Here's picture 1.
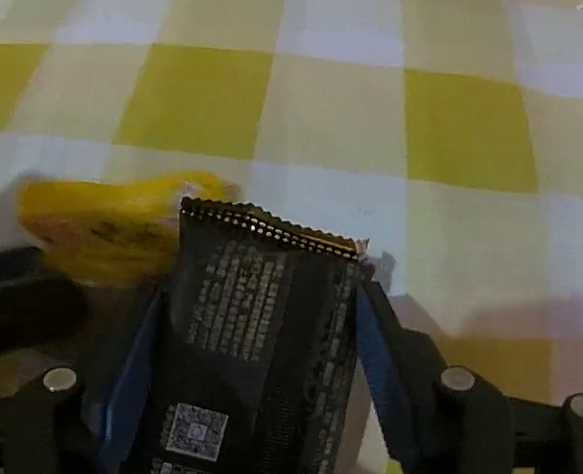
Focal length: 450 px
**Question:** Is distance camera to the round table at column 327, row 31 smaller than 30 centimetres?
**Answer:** Yes.

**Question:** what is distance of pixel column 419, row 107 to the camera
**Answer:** I'd say 17.6 centimetres.

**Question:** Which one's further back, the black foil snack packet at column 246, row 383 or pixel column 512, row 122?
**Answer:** Probably pixel column 512, row 122.

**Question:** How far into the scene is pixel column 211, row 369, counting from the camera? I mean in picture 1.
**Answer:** Looks like 10.8 centimetres.

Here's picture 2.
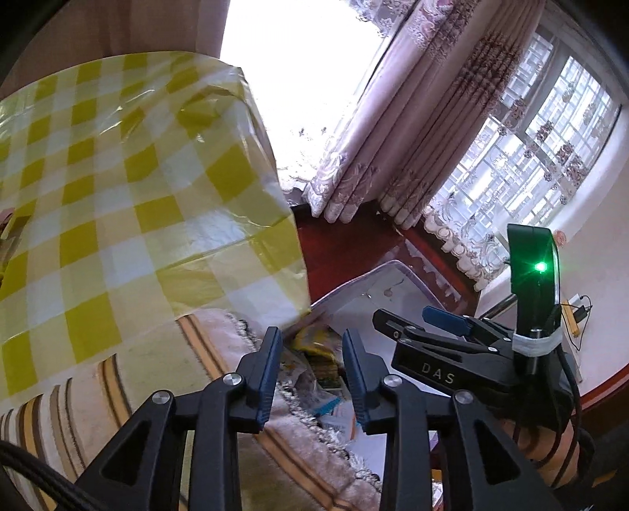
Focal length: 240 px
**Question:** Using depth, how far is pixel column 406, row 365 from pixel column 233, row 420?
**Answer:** Approximately 10.4 centimetres.

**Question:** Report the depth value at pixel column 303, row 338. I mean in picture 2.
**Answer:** The depth is 32.4 centimetres.

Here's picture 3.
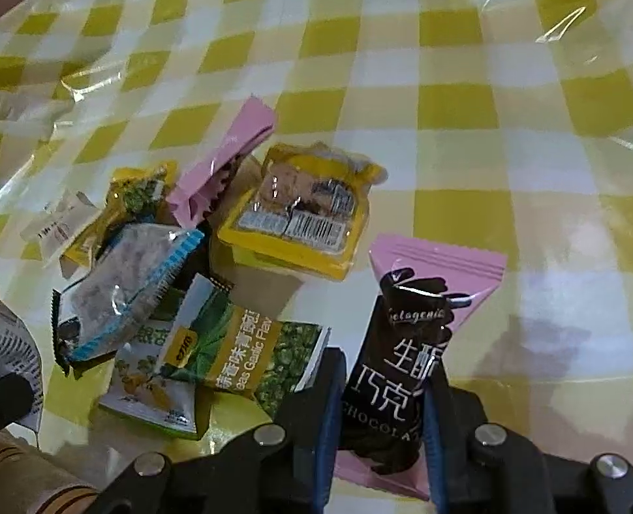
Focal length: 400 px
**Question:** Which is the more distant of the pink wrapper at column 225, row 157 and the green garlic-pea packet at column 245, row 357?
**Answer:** The pink wrapper, I'd say.

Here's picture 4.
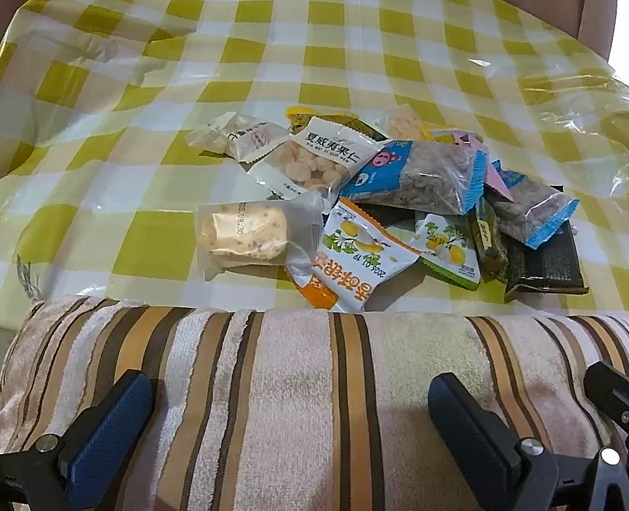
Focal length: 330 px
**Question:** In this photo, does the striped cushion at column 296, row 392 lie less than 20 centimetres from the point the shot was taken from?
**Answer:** Yes.

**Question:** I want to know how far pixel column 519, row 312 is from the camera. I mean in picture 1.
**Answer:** Roughly 14.4 centimetres.

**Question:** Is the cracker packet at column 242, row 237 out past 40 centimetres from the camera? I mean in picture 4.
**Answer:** No.

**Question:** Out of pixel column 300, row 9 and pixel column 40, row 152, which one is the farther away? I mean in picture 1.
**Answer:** Pixel column 300, row 9.

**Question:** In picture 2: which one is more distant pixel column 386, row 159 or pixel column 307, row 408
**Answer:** Pixel column 386, row 159 is further.

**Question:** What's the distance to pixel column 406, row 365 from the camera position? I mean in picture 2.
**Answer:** Roughly 12.7 centimetres from the viewpoint.

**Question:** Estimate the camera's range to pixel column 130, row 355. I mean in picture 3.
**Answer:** Roughly 18.5 centimetres from the viewpoint.

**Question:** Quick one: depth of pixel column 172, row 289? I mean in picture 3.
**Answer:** Somewhere near 19.4 centimetres.

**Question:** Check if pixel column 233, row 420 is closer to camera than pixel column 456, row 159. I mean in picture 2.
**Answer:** Yes.

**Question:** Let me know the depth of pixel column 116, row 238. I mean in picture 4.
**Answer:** The camera is 21.1 centimetres from pixel column 116, row 238.

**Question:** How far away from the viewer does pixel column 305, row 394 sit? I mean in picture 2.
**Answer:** 27.4 centimetres, roughly.

